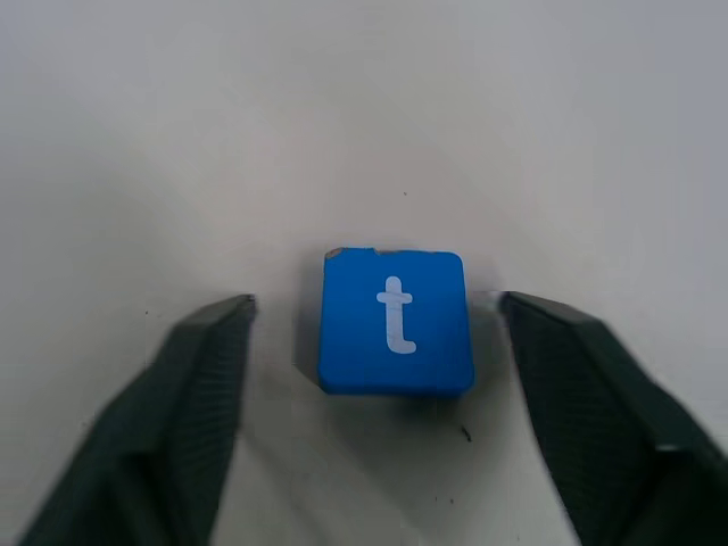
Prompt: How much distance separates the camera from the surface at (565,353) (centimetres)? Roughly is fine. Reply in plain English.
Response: The surface at (565,353) has a depth from the camera of 7 cm.

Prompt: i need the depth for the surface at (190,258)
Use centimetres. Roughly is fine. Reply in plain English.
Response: Relative to the camera, the surface at (190,258) sits at a depth of 11 cm.

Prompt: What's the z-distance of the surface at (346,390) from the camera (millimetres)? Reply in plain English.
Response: The camera sees the surface at (346,390) at a depth of 89 mm.

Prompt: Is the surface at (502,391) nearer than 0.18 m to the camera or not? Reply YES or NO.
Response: YES.

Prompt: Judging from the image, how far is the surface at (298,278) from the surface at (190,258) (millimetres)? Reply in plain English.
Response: From the surface at (298,278) to the surface at (190,258) it is 26 mm.

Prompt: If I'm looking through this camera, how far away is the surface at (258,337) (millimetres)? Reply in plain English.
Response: The estimated depth of the surface at (258,337) from the camera is 102 mm.

